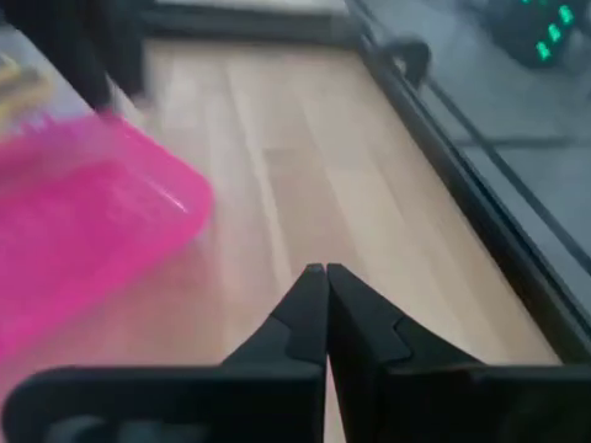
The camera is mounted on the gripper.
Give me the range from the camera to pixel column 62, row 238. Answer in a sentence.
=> The distance between the lens and pixel column 62, row 238 is 9.2 in.
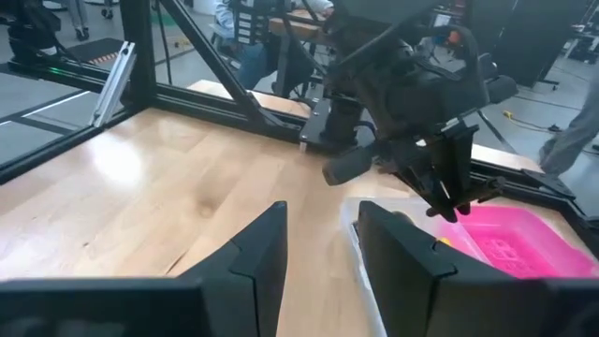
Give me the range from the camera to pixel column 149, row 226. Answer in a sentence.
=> The distance between the lens and pixel column 149, row 226 is 12.5 in.
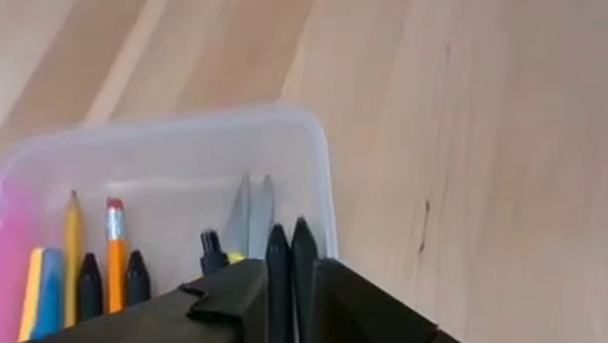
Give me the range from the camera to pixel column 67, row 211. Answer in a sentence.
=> The distance between the lens and pixel column 67, row 211 is 8.8 in.
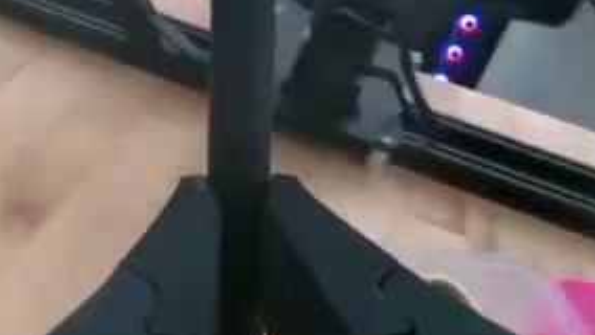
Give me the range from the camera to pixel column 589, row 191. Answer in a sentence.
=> The distance between the lens and pixel column 589, row 191 is 21.7 in.
